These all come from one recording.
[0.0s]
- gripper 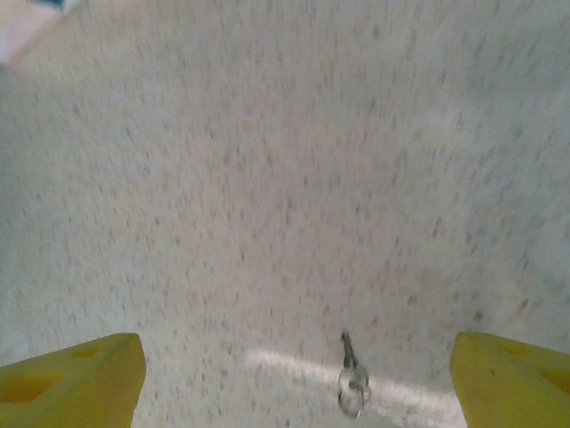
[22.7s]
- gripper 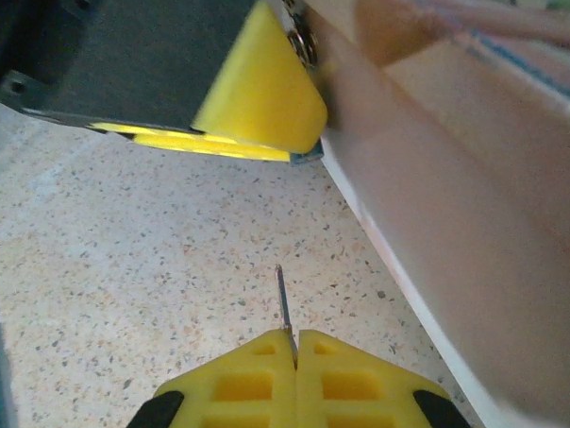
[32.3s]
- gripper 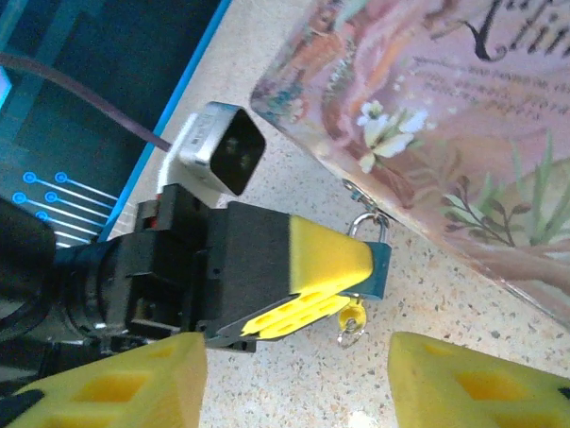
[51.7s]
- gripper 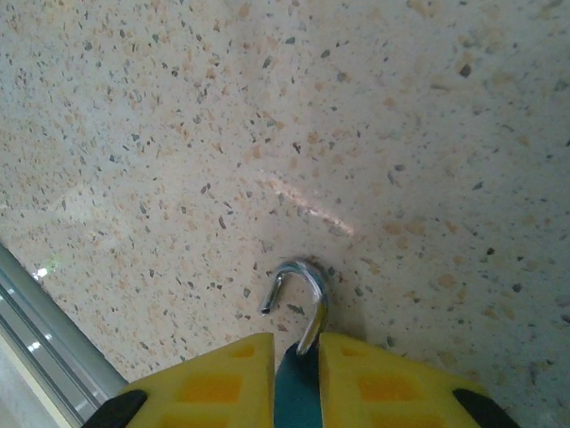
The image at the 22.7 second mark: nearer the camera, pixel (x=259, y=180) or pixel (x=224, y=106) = pixel (x=224, y=106)
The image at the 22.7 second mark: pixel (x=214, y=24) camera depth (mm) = 87
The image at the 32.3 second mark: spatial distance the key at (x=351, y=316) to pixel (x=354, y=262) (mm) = 64
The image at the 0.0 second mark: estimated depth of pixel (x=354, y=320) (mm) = 187
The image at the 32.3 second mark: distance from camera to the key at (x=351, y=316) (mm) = 210
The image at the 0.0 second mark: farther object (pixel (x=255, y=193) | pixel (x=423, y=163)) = pixel (x=255, y=193)
